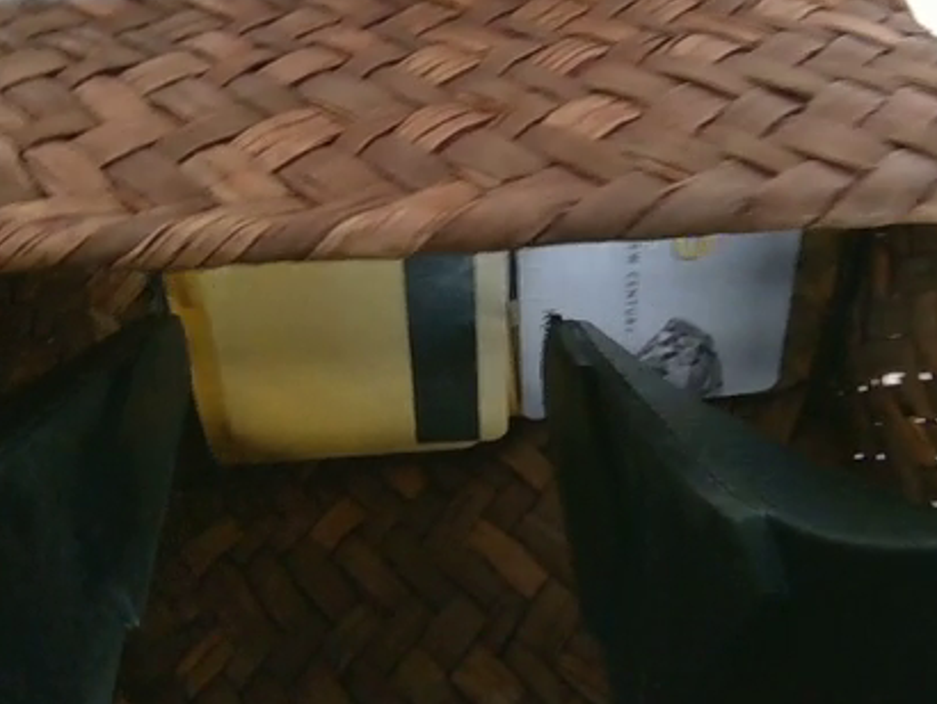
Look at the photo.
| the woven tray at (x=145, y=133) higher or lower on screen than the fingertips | Higher. |
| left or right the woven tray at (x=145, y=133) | Left. |
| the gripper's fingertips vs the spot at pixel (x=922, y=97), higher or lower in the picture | Lower. |
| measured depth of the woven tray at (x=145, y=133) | 4.2 inches. |
